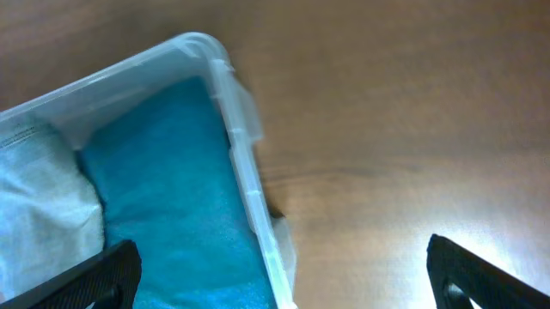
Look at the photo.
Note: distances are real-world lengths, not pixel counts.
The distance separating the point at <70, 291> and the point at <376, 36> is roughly 355 mm.
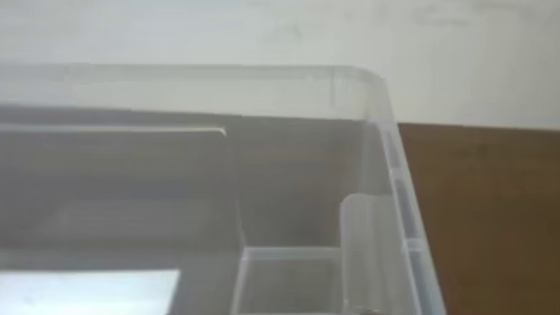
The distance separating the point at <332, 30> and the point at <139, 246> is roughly 310 mm.
